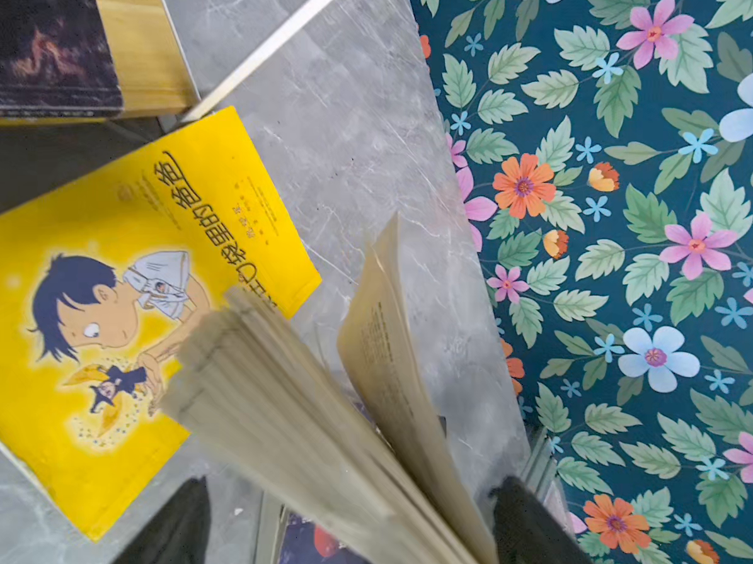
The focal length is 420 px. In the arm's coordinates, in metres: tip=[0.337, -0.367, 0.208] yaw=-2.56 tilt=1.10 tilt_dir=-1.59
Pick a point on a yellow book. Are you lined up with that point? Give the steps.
Yellow book: pixel (46, 310)
Where the gripper would land if lowered straight down: (83, 470)
Gap right in the picture ≈ -0.031 m
Gap up in the picture ≈ 0.065 m
Picture right, in the arm's axes = (cos(yaw), sin(yaw)) = (cos(-2.56), sin(-2.56)) = (-0.836, -0.549)
Picture up, in the arm's axes = (-sin(yaw), cos(yaw)) = (0.549, -0.836)
Move = gap right × picture right + gap up × picture up = -0.031 × (-0.836, -0.549) + 0.065 × (0.549, -0.836) = (0.062, -0.037) m
New position = tip + move = (0.337, -0.367) + (0.062, -0.037) = (0.399, -0.404) m
Distance to move = √(0.062² + (-0.037)²) = 0.072 m
Lined up (within 0.02 m)? 0.072 ≥ 0.02, so no
